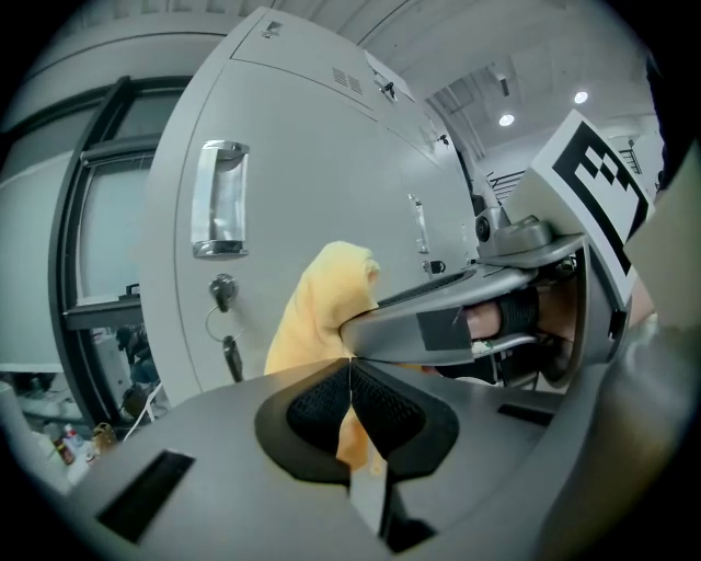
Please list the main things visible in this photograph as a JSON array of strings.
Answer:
["cabinet", "cabinet handles", "lock", "keys", "cloth", "grippers", "black-and-white marker", "window", "ceiling lights"]
Can you tell how far pixel (343,379) is from the camera? I need it in cm. Round it.
Answer:
9 centimetres
Which is closest to the camera between the metal handle seen at (218,196) and pixel (405,224)?
Answer:
the metal handle seen at (218,196)
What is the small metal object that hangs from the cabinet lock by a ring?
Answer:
A key.
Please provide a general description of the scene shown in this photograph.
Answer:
The wide-angle view shows an indoor space with light grey metal cabinets beside a dark-framed window. Grippers are in the foreground, one of them bearing a black-and-white marker, and a yellow cloth is held up against the cabinet. Round ceiling lights are visible at the upper right.
In this picture, how far from the camera is pixel (363,404)? I need it in cm. Round it.
Answer:
9 centimetres
